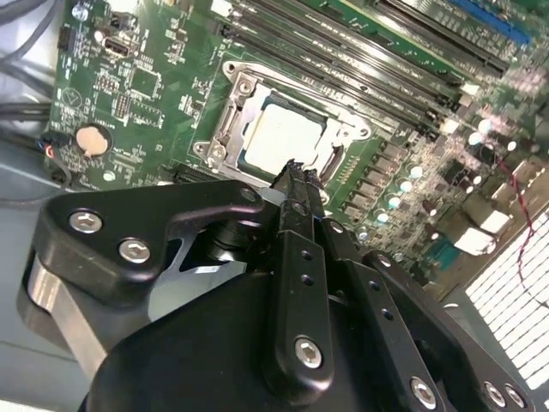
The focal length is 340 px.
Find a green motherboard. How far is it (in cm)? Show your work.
Pixel: (405, 98)
Endpoints: (60, 132), (542, 132)
Span in pixels = 542 - 60 = 482 px
Real span ≈ 31.8 cm
Distance = focal length · real span / span in pixels = 340 · 31.8 / 482 = 22.4 cm
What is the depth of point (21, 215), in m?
0.202
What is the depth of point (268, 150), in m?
0.221
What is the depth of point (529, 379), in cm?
18.4
